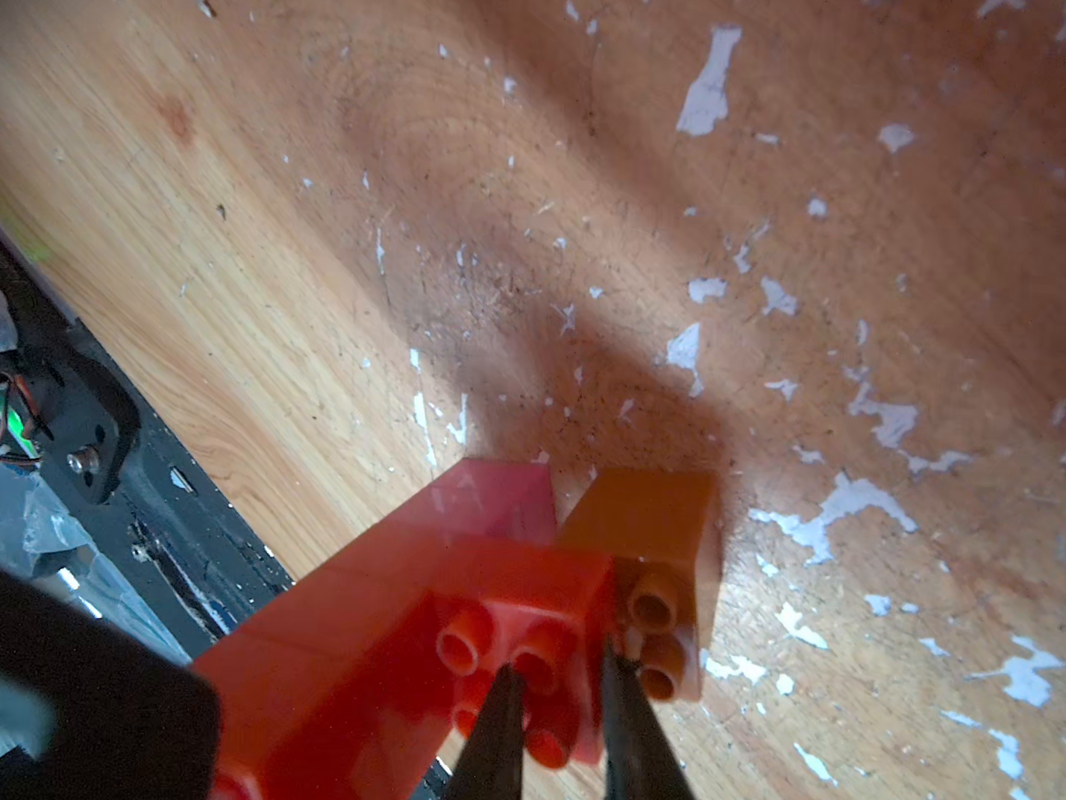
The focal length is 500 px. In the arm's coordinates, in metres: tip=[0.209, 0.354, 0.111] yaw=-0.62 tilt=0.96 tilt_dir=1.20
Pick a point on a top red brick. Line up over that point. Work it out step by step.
Top red brick: pixel (406, 623)
Going straight down, the gripper lands at: (568, 690)
Error right in the picture: about -0.028 m
Error up in the picture: about 0.010 m
Picture right, in the arm's axes = (cos(yaw), sin(yaw)) = (cos(-0.62), sin(-0.62)) = (0.814, -0.581)
Picture up, in the arm's axes = (-sin(yaw), cos(yaw)) = (0.581, 0.814)
Move = error right * picture right + error up * picture up = -0.028 * (0.814, -0.581) + 0.010 * (0.581, 0.814) = (-0.017, 0.024) m
Goal = tip + move = (0.209, 0.354) + (-0.017, 0.024) = (0.192, 0.378) m
Distance to move = sqrt((-0.017)^2 + 0.024^2) = 0.029 m
Already lined up (within 0.02 m)? 0.029 >= 0.02, so no
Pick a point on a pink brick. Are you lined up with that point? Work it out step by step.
Pink brick: pixel (500, 499)
Going straight down, the gripper lands at: (568, 690)
Error right in the picture: about -0.025 m
Error up in the picture: about 0.041 m
Picture right, in the arm's axes = (cos(yaw), sin(yaw)) = (cos(-0.62), sin(-0.62)) = (0.814, -0.581)
Picture up, in the arm's axes = (-sin(yaw), cos(yaw)) = (0.581, 0.814)
Move = error right * picture right + error up * picture up = -0.025 * (0.814, -0.581) + 0.041 * (0.581, 0.814) = (0.003, 0.048) m
Goal = tip + move = (0.209, 0.354) + (0.003, 0.048) = (0.212, 0.402) m
Distance to move = sqrt(0.003^2 + 0.048^2) = 0.048 m
Lined up (within 0.02 m)? 0.048 >= 0.02, so no
